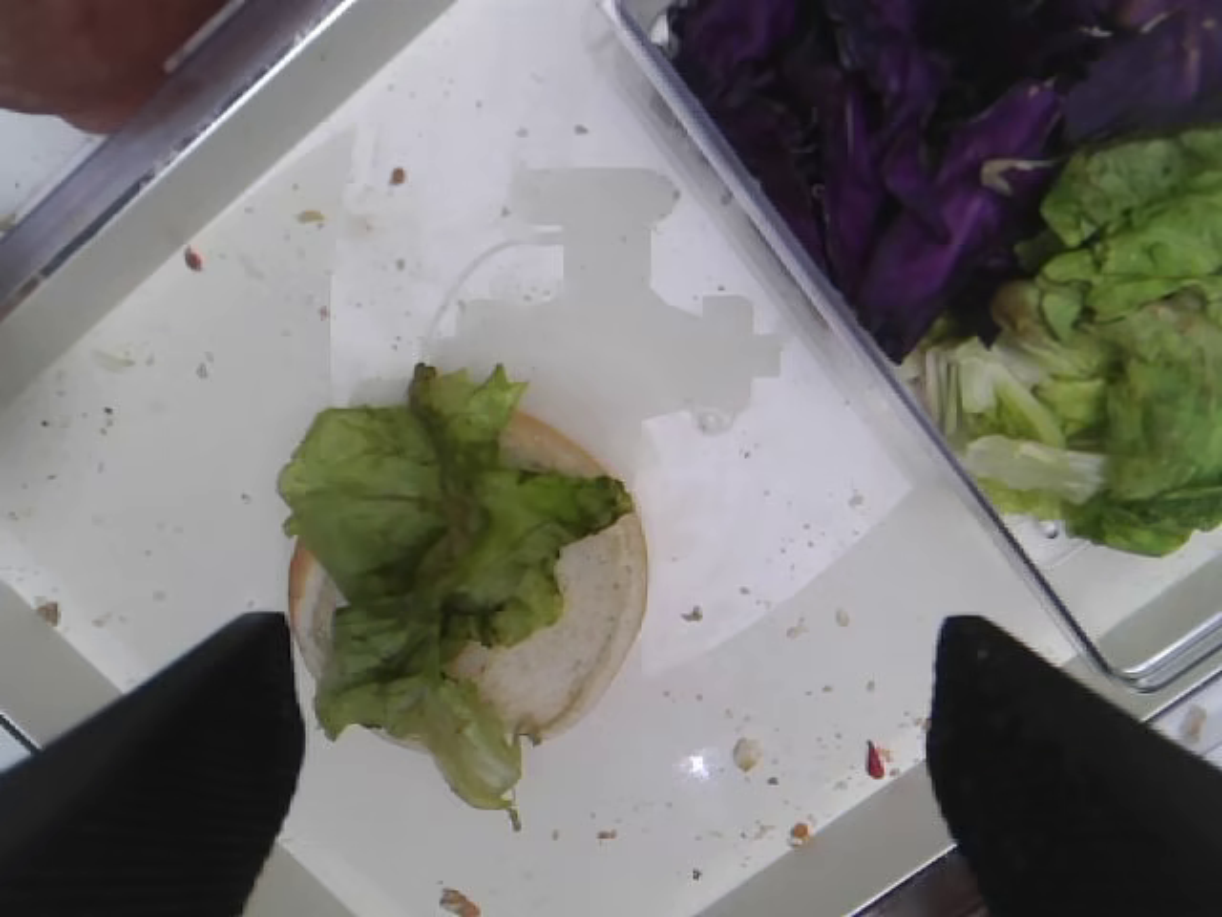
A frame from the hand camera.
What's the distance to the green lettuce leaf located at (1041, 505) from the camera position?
0.23 m
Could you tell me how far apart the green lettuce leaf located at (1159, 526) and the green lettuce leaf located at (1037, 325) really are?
0.06 m
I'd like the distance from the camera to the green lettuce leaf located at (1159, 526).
0.22 m
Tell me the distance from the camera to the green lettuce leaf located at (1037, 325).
0.21 m
